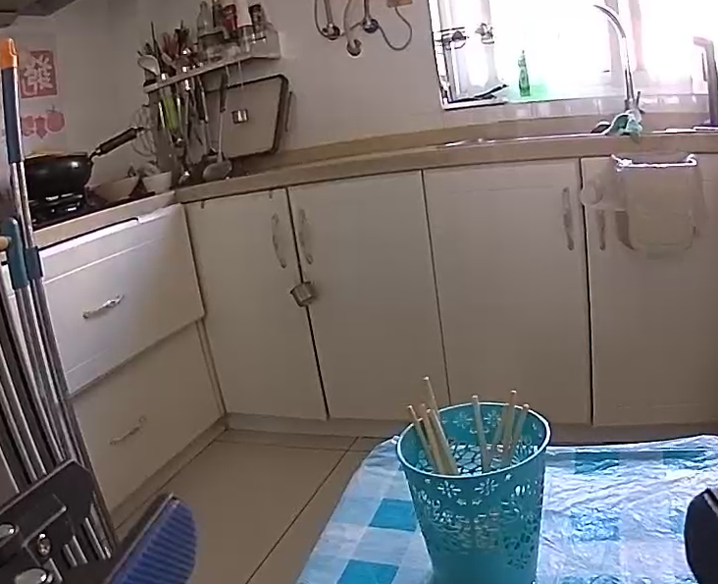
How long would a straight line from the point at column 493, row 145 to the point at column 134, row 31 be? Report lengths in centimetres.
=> 154.9 cm
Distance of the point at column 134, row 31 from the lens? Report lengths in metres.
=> 2.065 m
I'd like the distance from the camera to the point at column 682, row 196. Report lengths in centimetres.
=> 106.8 cm
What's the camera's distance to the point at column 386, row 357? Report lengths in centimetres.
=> 158.9 cm
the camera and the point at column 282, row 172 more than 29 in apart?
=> Yes
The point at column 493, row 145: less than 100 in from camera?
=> Yes
